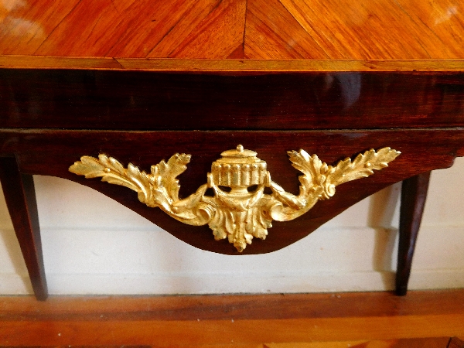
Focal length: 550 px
Length of the straight line joining the gilded foliage ornament at (238, 177) and the urn lid at (239, 156)? (Unit: centimetres) Format: JSON
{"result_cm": 1.6}
Where along the depth axis is the point at (181, 166), counting from the camera? (Unit: centimetres) Format: JSON
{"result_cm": 41.6}
How far back from the lens is the urn lid? (Unit: centimetres) Format: JSON
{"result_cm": 40.8}
